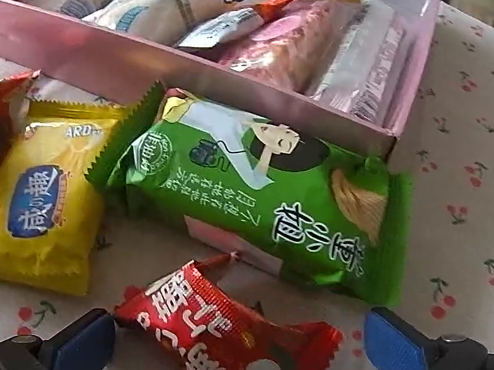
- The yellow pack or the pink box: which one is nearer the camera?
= yellow pack
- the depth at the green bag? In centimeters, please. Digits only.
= 14.8
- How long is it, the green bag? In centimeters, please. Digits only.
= 10.4
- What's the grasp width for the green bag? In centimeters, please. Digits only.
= 4.3
